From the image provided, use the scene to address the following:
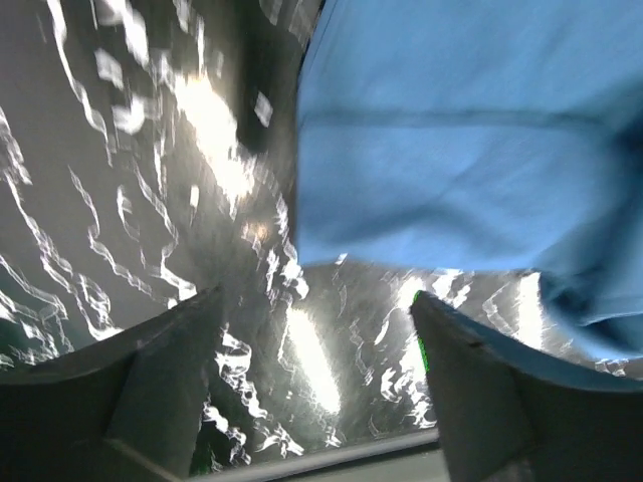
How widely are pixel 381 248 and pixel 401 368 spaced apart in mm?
126

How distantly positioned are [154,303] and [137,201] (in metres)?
0.072

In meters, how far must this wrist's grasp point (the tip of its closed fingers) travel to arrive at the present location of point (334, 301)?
0.109

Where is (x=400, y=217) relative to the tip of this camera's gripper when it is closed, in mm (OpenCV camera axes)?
(43, -34, 58)

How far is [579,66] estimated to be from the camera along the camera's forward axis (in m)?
0.169

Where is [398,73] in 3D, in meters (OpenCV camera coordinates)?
(0.036, -0.081, 0.184)

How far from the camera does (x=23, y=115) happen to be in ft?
0.599

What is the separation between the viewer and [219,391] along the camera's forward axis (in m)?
0.296

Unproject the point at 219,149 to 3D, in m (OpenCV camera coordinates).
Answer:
(-0.052, -0.048, 0.198)

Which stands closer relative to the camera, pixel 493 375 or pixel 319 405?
pixel 493 375

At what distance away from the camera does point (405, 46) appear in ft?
0.582

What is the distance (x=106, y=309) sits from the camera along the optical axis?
0.810ft

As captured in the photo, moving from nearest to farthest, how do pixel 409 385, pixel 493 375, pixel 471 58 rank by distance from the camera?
pixel 493 375, pixel 471 58, pixel 409 385

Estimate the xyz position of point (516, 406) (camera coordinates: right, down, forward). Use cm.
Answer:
(3.4, 2.9, 6.9)

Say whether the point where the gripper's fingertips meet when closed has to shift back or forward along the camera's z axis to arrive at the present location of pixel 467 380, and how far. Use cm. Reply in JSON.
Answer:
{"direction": "back", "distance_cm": 5.6}

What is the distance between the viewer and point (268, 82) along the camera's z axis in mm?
183

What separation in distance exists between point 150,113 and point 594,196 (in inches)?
8.58

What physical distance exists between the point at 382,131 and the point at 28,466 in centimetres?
18.2

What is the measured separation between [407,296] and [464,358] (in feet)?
0.543

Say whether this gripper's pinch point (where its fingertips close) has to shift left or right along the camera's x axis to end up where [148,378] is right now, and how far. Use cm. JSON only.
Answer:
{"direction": "left", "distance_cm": 3.7}

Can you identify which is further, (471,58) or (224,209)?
(224,209)

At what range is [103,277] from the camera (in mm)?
234

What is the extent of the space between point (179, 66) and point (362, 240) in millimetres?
122

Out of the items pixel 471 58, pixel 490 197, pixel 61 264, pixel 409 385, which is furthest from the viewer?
pixel 409 385

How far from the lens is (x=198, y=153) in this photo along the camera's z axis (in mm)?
198

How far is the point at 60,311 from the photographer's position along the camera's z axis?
0.805 feet

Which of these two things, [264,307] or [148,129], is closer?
[148,129]
